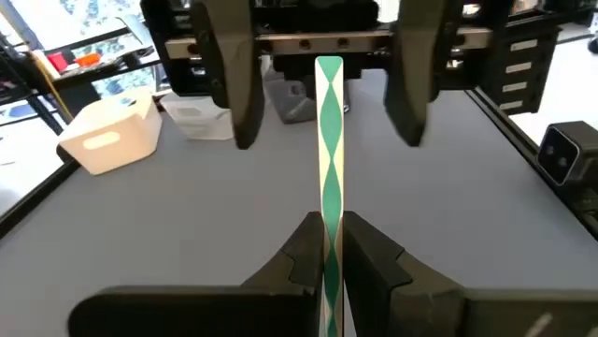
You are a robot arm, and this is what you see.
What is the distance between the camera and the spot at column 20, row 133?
3.083 meters.
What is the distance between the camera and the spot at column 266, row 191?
0.387 meters.
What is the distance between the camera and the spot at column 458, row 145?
0.369 meters.
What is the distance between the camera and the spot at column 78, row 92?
2.345 meters.
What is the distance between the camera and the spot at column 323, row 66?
0.103 meters.
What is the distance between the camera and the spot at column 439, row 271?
0.248 meters.
